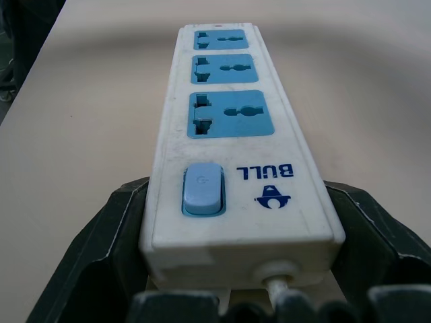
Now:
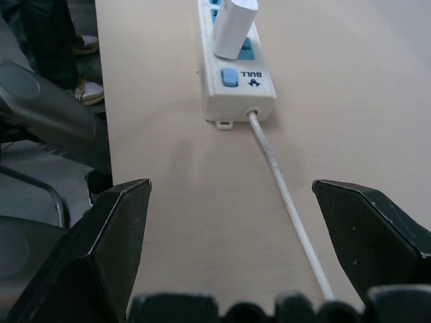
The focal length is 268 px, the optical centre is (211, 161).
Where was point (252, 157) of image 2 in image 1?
out of view
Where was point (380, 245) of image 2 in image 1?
on the gripper
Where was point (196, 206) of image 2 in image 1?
out of view
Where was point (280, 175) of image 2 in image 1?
out of view
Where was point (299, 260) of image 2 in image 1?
out of view
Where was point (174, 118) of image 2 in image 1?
hidden
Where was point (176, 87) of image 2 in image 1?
hidden
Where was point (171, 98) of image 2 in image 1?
hidden
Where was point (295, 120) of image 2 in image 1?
hidden
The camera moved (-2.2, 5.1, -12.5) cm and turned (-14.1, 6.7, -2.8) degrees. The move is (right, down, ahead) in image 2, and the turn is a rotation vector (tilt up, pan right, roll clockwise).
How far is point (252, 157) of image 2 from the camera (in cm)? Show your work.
In image 1: out of view, so can't triangulate
Depth ≈ 24.5 cm
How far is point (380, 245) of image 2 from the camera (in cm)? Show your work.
In image 1: it moves with the camera, so can't triangulate
Depth ≈ 6.6 cm
